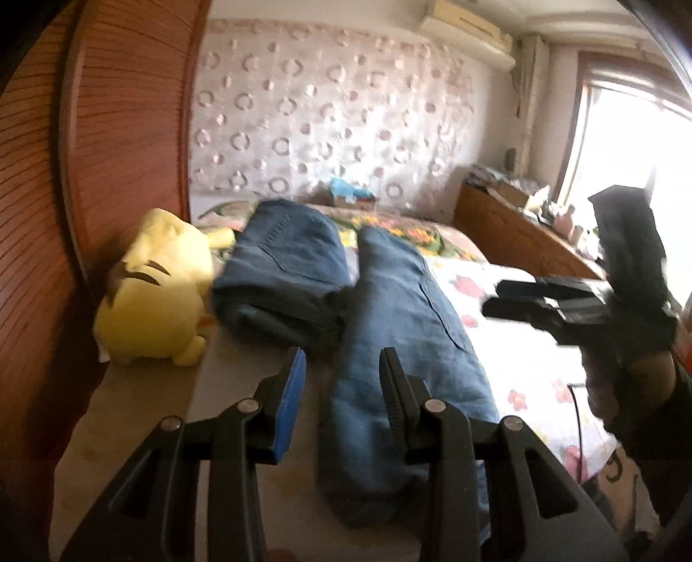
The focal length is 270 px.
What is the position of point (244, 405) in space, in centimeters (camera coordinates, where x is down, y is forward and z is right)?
(3.7, 7.4, -3.1)

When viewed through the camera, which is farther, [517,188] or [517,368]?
[517,188]

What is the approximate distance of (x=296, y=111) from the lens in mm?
1609

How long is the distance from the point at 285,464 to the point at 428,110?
2.272 meters

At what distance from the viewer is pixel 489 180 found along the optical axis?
5.974ft

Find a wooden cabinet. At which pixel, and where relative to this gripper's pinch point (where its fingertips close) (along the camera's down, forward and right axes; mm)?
[518, 233], offset (-406, 1395, 1210)

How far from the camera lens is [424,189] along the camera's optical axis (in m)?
2.075

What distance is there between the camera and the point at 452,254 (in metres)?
1.264

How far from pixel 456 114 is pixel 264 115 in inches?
59.88

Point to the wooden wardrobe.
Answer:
[108, 151]

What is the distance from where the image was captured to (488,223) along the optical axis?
183.8 cm

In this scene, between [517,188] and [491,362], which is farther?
[517,188]

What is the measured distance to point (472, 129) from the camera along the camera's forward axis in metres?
1.814

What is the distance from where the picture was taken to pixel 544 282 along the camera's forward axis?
0.611 ft

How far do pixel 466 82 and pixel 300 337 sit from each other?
7.973ft

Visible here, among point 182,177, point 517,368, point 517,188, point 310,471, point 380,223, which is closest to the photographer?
point 310,471

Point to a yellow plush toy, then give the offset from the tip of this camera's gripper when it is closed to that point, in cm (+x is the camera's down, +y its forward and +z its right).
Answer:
(155, 285), offset (-3.8, 26.5, -34.1)

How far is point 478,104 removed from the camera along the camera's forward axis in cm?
167.8

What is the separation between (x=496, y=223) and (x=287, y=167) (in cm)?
165.8

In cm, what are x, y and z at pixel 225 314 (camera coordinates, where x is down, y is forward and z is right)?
(2.5, 23.1, -11.1)
